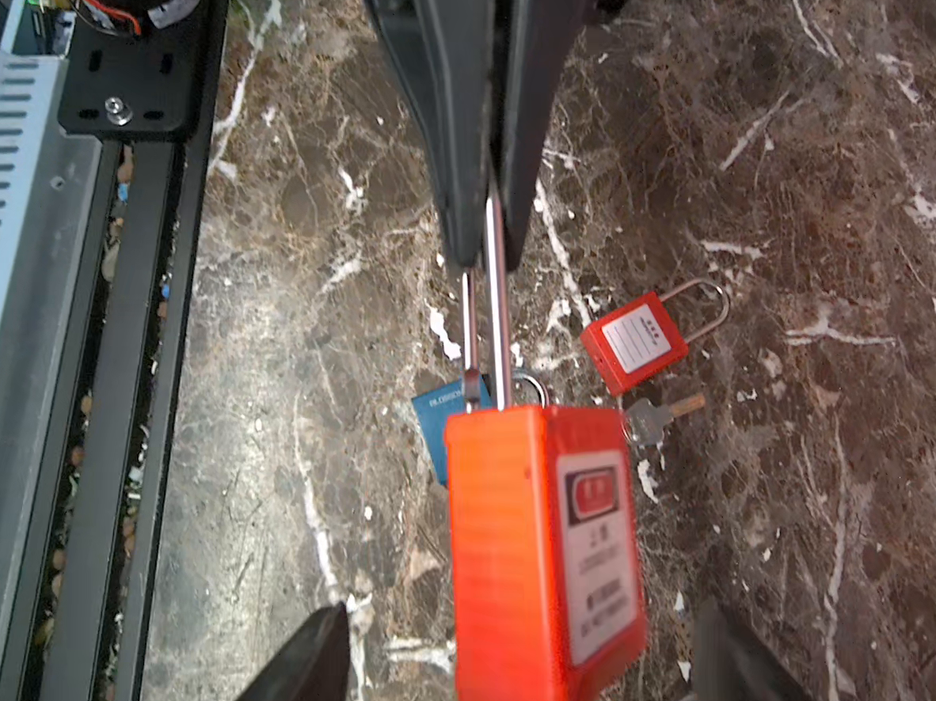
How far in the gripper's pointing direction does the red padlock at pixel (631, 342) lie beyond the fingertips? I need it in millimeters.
195 mm
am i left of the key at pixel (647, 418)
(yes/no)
Yes
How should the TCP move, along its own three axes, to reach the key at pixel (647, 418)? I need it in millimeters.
Right: 75 mm, down: 89 mm and forward: 183 mm
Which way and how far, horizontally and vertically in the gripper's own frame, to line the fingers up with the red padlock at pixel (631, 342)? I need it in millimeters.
Right: 65 mm and down: 51 mm
